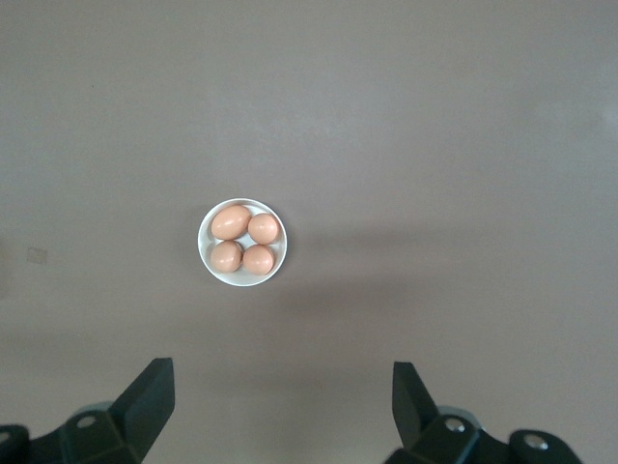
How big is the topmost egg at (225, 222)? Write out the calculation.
Actual span ≈ 4.8 cm
Edges: (211, 222), (247, 222)
Apparent span = 247 − 211 = 36 px
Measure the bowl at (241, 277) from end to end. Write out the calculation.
Actual span ≈ 12.0 cm
Edges: (198, 242), (286, 242)
Apparent span = 286 − 198 = 88 px
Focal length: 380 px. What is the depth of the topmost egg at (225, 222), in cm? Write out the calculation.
Depth = focal length × actual span / apparent span = 380 × 4.8 / 36 = 50.7 cm
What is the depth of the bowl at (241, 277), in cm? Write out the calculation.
Depth = focal length × actual span / apparent span = 380 × 12.0 / 88 = 51.8 cm
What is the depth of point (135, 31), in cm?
50.4
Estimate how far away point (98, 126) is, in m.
0.523
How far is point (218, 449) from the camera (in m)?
0.602
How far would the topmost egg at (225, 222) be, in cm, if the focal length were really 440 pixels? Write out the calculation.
Depth = focal length × actual span / apparent span = 440 × 4.8 / 36 = 58.7 cm
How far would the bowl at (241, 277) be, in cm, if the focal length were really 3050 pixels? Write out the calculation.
Depth = focal length × actual span / apparent span = 3050 × 12.0 / 88 = 415.9 cm
